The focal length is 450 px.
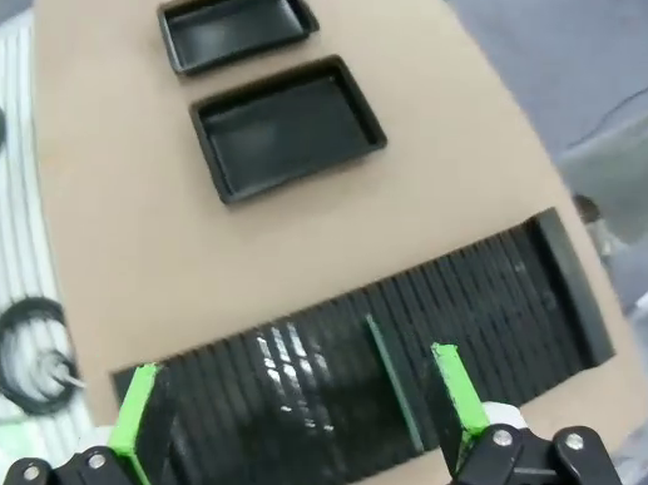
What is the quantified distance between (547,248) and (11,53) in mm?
996

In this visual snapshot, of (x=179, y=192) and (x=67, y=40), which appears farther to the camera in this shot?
(x=67, y=40)

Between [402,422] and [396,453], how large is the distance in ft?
0.101

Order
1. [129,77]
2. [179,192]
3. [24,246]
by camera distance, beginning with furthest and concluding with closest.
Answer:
[24,246] > [129,77] > [179,192]

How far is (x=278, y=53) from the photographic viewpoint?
21.52 inches

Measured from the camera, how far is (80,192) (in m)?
0.481

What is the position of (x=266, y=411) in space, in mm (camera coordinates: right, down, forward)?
(-54, 158, 403)

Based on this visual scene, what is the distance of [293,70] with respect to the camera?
1.642 feet

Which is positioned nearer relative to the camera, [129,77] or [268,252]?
[268,252]

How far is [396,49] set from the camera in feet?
1.825

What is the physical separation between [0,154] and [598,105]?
2.023 m

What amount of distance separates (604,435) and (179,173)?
58.1 cm

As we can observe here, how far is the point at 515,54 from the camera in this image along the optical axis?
5.471ft

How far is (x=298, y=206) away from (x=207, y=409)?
230 mm

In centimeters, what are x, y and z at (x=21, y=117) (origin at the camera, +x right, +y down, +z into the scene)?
(-54.4, -22.8, 67.0)

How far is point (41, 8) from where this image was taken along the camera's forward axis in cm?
57.5

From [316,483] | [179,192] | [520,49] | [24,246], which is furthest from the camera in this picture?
[520,49]

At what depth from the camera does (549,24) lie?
1.738m

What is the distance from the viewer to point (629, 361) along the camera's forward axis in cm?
45.2

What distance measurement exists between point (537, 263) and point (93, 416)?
498 mm

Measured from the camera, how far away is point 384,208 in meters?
0.488

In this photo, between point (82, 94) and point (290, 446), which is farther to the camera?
point (82, 94)

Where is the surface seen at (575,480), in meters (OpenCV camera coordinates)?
(0.054, 0.050, 0.077)
